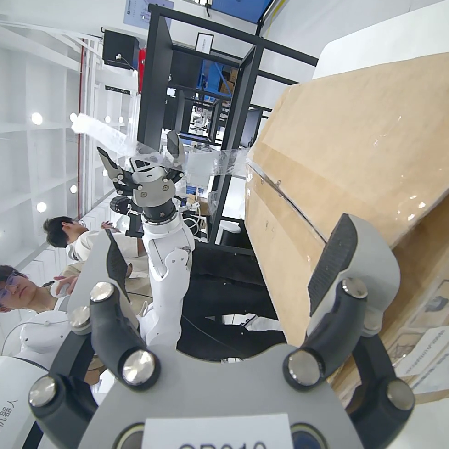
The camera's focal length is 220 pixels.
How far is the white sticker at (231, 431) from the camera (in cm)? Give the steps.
Actual size ≈ 3.8 cm
Edge pixels: (144, 431), (290, 431)
Size in the image = 290 - 144 = 146 px
Depth = focal length · actual size / size in the image = 220 · 3.8 / 146 = 5.7 cm
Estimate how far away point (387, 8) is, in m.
1.063
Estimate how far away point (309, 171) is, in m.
0.172
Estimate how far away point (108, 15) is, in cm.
310.8
